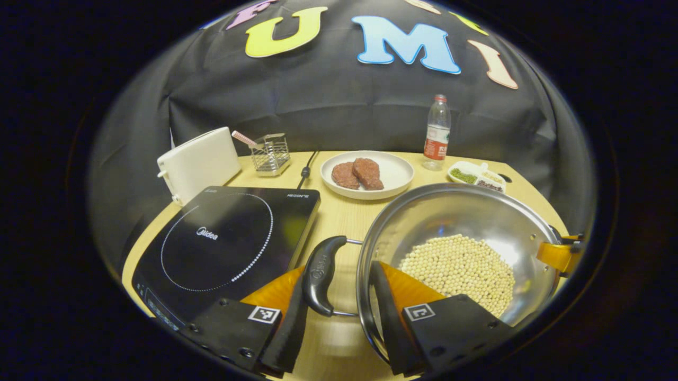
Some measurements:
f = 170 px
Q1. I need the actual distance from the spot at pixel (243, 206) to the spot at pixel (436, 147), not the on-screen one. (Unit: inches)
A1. 17.6 in

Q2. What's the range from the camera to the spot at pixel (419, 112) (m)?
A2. 0.446 m

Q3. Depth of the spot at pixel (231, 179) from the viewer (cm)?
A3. 46.0 cm

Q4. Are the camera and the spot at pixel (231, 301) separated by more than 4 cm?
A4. yes

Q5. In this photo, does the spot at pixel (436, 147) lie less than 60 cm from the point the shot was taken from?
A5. yes

